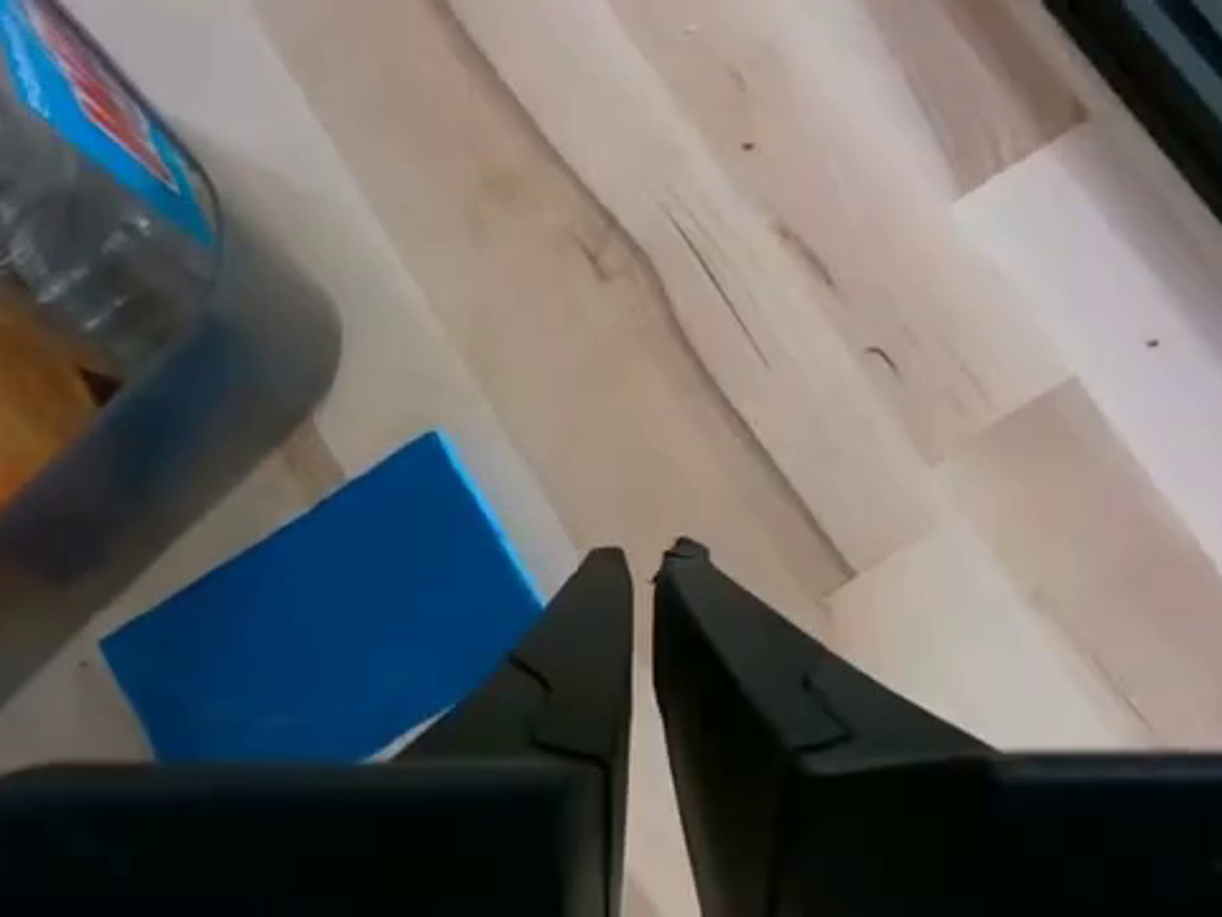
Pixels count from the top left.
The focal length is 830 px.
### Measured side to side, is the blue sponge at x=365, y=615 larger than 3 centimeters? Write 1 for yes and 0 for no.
1

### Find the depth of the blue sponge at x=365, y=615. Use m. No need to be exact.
0.22 meters

